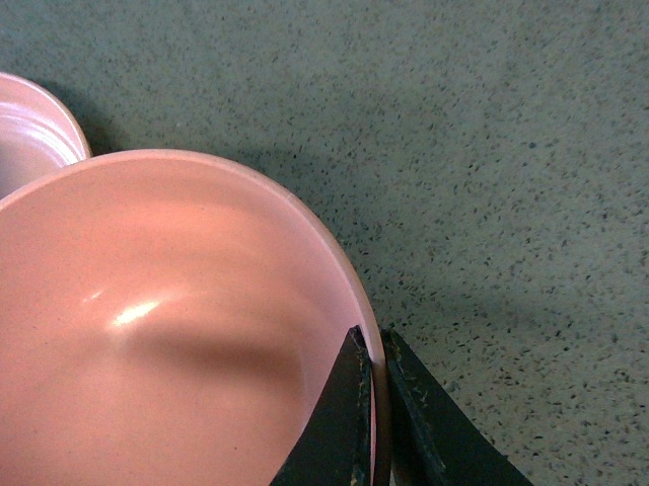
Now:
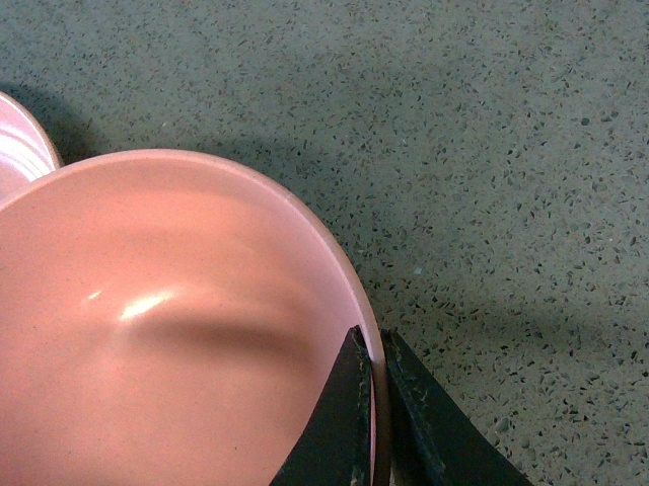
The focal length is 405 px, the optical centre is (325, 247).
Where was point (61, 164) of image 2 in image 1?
[89, 153]
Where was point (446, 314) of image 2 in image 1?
[410, 295]
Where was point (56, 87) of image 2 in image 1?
[83, 86]
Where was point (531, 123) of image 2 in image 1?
[489, 143]
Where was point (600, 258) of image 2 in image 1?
[537, 256]
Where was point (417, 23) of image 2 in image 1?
[401, 55]
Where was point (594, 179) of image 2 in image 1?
[537, 192]
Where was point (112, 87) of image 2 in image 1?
[133, 89]
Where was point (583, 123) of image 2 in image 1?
[531, 146]
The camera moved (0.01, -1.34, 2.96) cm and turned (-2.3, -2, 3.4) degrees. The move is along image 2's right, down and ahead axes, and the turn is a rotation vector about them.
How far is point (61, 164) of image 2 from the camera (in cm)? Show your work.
In image 1: (89, 153)
Lens distortion: small
With the camera's turn undone = (89, 153) rotated by (2.3, 2, -3.4) degrees = (100, 151)
Shift in x = 100 - 61 = 39 px
Pixels from centre = 100 - 325 = -225 px
Depth = (focal length * move right - pixels from centre * move ahead) / shift = (405 * 0.01 - (-225) * 2.96) / 39 = (4.05 - (-666)) / 39 = 670.05 / 39 = 17.2 cm
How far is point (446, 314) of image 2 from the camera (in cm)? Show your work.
In image 1: (410, 295)
Lens distortion: small
With the camera's turn undone = (410, 295) rotated by (2.3, 2, -3.4) degrees = (427, 273)
Shift in y = 273 - 314 = -41 px
Pixels from centre = 273 - 247 = 26 px
Depth = (focal length * move down - pixels from centre * move ahead) / shift = (405 * (-1.34) - 26 * 2.96) / (-41) = (-542.7 - 76.96) / (-41) = -619.66 / (-41) = 15.1 cm
